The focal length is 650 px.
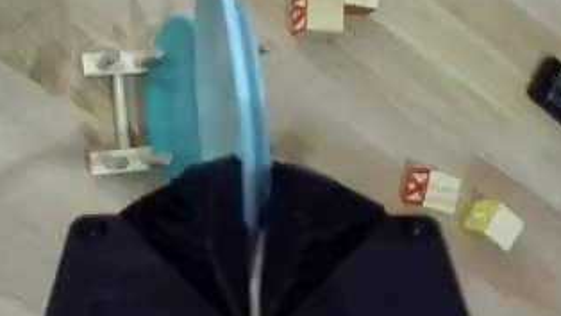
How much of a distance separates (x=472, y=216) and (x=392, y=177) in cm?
8.0

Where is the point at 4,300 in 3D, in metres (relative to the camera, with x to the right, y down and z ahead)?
(-0.185, 0.096, 0.433)

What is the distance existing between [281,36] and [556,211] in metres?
0.307

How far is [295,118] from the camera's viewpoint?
1.672ft

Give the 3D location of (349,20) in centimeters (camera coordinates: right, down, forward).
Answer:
(5.5, -11.1, 52.6)

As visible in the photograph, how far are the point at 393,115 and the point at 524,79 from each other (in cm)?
13.9

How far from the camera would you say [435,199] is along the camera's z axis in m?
0.524

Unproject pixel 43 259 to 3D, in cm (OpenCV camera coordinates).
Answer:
(-16.2, 7.0, 44.1)

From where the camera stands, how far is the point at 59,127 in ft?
1.453

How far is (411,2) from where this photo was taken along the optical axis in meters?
0.547

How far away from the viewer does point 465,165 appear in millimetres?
571

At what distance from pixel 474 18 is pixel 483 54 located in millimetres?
32

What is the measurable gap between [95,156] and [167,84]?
6.9cm

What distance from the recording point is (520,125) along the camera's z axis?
0.593 m

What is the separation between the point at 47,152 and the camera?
17.33 inches

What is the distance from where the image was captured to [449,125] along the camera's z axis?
564 millimetres

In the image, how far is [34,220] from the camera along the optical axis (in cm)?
43.8

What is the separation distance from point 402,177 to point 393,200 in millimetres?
21
